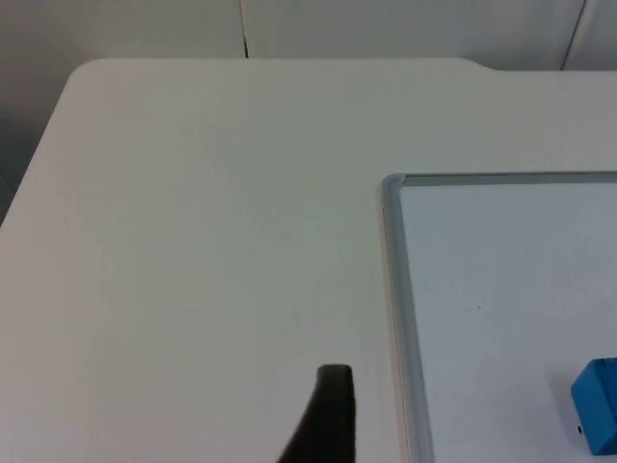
(1) Quick sanity check: the blue cube at (600, 406) more than 17 centimetres out from the camera?
Solution: Yes
(2) Depth-wise, which is further back, the spot at (72, 268) or the spot at (430, 124)?
Solution: The spot at (430, 124)
(3) What is the distance between the spot at (507, 316) and the blue cube at (600, 406), measured point to point?
Solution: 10.7 centimetres
(4) What's the camera depth reading for the spot at (281, 407)?
Solution: 43.5 centimetres
